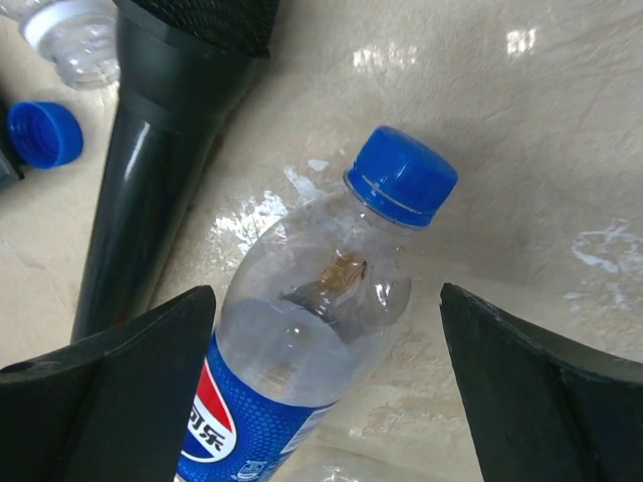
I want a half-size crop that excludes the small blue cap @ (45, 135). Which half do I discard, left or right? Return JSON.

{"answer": "left"}

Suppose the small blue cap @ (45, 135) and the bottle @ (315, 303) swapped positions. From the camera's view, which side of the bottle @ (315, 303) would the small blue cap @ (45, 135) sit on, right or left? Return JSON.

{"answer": "right"}

